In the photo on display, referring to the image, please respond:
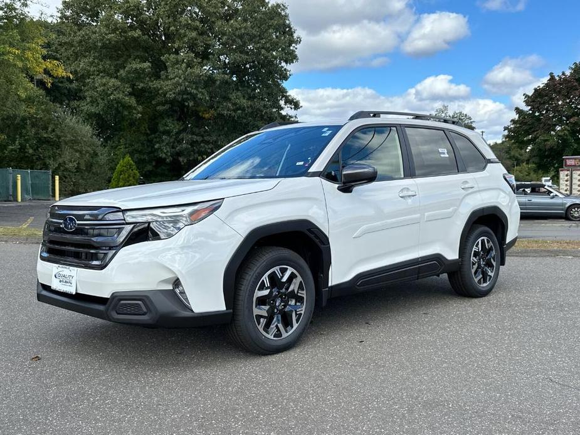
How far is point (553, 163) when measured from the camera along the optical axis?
141ft

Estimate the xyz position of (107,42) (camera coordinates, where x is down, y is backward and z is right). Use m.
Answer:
(-10.97, -34.44, -11.42)

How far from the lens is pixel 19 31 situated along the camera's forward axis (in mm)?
19672

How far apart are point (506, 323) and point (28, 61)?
64.9 feet

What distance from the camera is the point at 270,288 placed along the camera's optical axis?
13.1 feet

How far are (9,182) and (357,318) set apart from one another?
27469mm

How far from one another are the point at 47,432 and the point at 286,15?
1385 inches

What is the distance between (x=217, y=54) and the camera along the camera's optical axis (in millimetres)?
33312

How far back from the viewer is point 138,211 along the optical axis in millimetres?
3576

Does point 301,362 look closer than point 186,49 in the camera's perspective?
Yes

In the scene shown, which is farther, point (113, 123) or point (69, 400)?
point (113, 123)

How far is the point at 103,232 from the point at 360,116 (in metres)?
2.54

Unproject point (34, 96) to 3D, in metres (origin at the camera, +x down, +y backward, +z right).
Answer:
(-6.60, -30.08, -13.99)

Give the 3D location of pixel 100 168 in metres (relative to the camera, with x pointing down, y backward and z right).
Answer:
(-2.95, -33.34, -11.48)

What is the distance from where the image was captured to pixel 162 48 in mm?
37156

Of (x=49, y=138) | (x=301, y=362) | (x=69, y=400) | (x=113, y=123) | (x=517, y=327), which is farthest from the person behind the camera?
(x=113, y=123)

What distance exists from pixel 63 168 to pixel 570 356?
32186 mm

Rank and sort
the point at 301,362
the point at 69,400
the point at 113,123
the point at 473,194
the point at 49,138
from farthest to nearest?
the point at 113,123
the point at 49,138
the point at 473,194
the point at 301,362
the point at 69,400

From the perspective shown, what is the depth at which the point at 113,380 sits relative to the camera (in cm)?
359

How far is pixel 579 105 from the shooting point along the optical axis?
136ft

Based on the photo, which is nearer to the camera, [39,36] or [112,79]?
[39,36]

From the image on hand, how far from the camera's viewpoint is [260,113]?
34.5 meters

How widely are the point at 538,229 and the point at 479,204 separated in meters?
11.8
